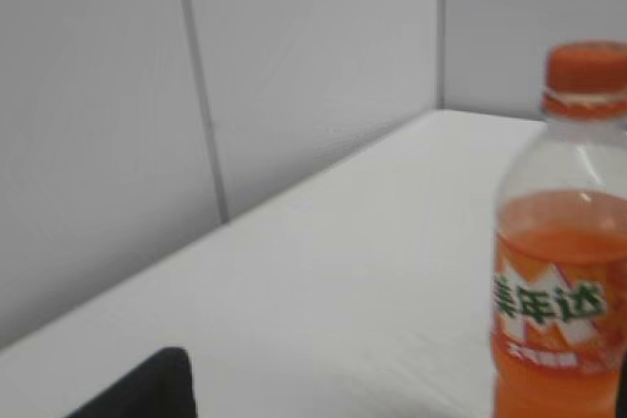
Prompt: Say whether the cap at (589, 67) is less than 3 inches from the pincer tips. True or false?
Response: False.

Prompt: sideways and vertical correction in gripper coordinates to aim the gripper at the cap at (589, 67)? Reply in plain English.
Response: In the tool frame, pointing the fingers straight at the cap at (589, 67) calls for a shift of 2.4 inches right and 1.9 inches up.

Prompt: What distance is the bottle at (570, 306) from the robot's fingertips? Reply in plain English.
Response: Around 4.5 inches to the bottle at (570, 306).

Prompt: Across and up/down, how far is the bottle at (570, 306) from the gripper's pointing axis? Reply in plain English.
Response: It's 2.4 inches right and 1.3 inches down in the gripper's frame.

